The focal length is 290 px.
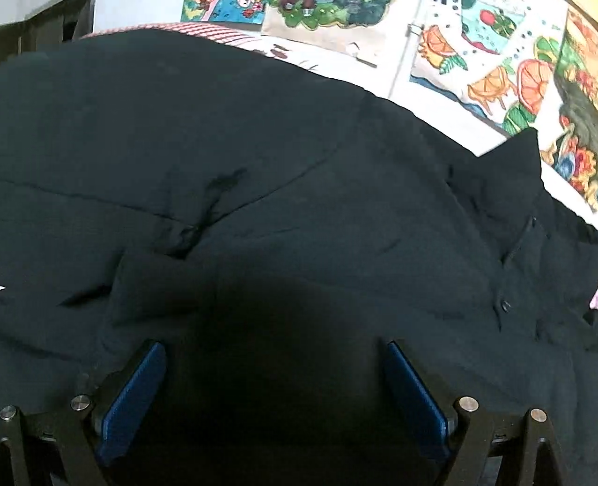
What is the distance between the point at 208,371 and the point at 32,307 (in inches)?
3.28

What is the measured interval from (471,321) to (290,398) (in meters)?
0.138

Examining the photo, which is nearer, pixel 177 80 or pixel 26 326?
pixel 26 326

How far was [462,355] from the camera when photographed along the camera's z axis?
0.139 metres

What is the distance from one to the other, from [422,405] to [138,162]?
0.152m

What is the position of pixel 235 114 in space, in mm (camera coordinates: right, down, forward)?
(-36, -76, 156)

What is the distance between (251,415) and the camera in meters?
0.087

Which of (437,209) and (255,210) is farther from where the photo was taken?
(437,209)

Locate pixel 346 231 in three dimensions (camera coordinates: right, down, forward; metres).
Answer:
(0.025, -0.006, 0.149)

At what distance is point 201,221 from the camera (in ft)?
0.431

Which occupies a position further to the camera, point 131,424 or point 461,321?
point 461,321

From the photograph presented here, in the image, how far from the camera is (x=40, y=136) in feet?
0.322

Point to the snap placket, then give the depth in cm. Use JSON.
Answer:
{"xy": [513, 270], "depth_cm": 21.3}

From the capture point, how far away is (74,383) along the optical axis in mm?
75

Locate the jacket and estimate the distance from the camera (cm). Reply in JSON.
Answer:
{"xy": [270, 158], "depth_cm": 15.8}

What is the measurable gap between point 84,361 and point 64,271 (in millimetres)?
41

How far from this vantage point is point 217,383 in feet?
0.303

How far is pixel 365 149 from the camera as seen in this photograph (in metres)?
0.192

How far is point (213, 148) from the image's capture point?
141 mm
